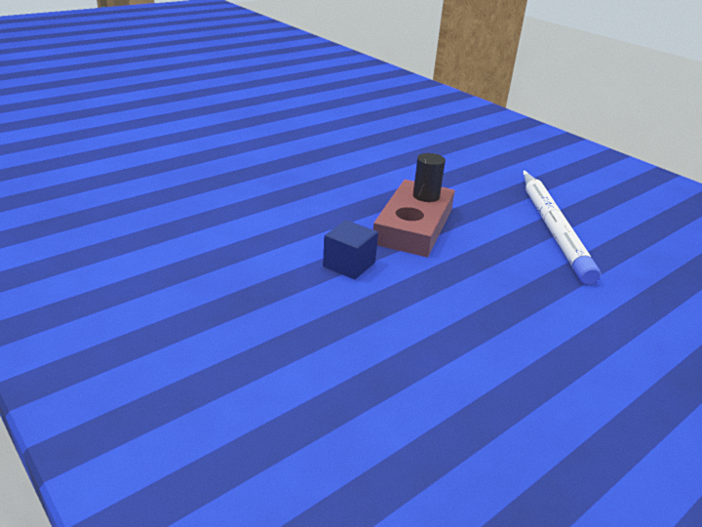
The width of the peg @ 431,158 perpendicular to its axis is 0.7 in.
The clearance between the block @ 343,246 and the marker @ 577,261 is 4.7 in.
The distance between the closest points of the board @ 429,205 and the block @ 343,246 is 0.7 in.
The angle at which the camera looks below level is 33°.
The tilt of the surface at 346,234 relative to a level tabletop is 0°.
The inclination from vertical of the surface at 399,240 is 0°.
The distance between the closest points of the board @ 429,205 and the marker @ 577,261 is 2.4 in.
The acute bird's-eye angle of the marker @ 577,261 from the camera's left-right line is 88°.
